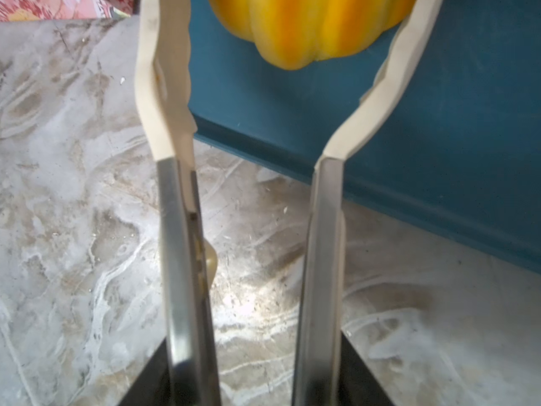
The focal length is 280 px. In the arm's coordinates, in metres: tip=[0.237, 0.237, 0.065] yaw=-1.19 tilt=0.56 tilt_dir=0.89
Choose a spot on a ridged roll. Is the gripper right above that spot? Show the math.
Ridged roll: at (312, 4)
Going straight down, the gripper lands at: (281, 283)
Offset right in the picture ≈ 0.020 m
Offset up in the picture ≈ 0.103 m
Picture right, in the arm's axes = (cos(yaw), sin(yaw)) = (cos(-1.19), sin(-1.19)) = (0.372, -0.928)
Picture up, in the arm's axes = (-sin(yaw), cos(yaw)) = (0.928, 0.372)
Move = offset right * picture right + offset up * picture up = 0.020 * (0.372, -0.928) + 0.103 * (0.928, 0.372) = (0.103, 0.020) m
New position = tip + move = (0.237, 0.237) + (0.103, 0.020) = (0.340, 0.257) m
Length of the move = sqrt(0.103^2 + 0.020^2) = 0.105 m
Lined up (within 0.02 m)? 0.105 >= 0.02, so no
